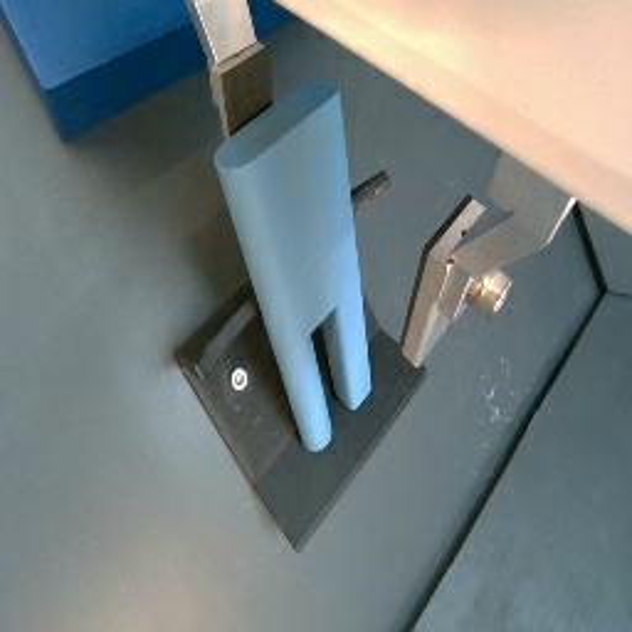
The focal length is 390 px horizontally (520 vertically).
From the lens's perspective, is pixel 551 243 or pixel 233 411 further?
pixel 551 243

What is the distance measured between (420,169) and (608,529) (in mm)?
259

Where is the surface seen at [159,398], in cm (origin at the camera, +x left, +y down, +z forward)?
(8.5, 3.5, 21.8)

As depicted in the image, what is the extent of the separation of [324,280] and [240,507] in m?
0.127

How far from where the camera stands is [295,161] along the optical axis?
143 mm

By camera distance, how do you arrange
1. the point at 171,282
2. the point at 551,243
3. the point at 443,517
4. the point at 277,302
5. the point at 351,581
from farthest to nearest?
the point at 551,243
the point at 443,517
the point at 351,581
the point at 171,282
the point at 277,302

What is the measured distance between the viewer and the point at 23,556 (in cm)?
19.0

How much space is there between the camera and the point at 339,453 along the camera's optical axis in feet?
0.773

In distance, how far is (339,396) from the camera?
24.8 centimetres

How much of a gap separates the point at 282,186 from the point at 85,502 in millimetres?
165

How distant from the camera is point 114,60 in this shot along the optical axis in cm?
16.9

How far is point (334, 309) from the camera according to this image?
0.197 meters

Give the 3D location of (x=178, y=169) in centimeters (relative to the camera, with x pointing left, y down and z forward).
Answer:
(7.6, -6.5, 22.5)

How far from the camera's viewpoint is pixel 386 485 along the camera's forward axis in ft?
0.934

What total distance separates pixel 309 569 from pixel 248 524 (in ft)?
0.170

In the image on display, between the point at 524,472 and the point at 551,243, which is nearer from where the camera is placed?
the point at 524,472

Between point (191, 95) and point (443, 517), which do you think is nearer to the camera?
point (191, 95)

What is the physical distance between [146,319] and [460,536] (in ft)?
0.899

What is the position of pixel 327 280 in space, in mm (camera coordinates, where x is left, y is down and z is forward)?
(-9, -13, 180)

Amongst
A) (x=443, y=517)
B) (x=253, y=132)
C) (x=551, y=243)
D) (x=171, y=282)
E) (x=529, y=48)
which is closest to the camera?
(x=529, y=48)

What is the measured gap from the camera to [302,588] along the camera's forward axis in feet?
0.833

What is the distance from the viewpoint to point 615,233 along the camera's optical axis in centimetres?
37.7

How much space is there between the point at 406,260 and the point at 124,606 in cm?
24.8
